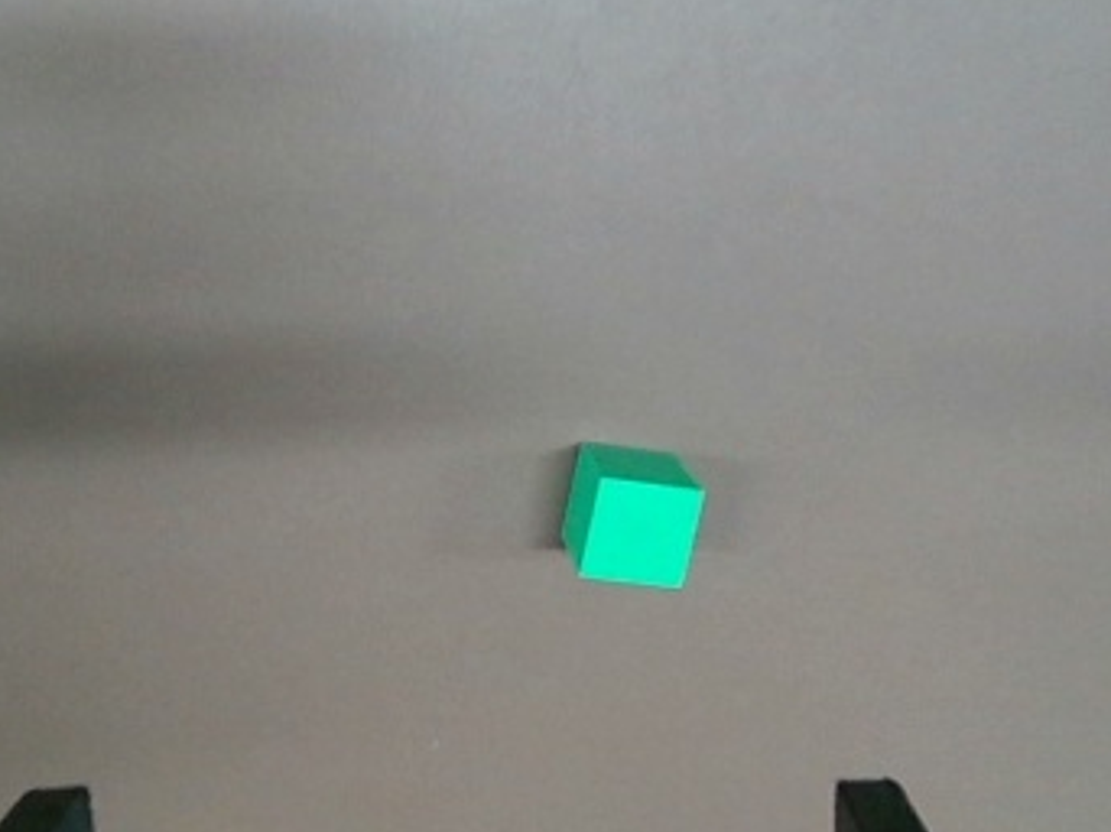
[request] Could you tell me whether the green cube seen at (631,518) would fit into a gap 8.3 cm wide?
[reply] yes
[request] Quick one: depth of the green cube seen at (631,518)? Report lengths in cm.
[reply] The green cube seen at (631,518) sits about 40 cm away.
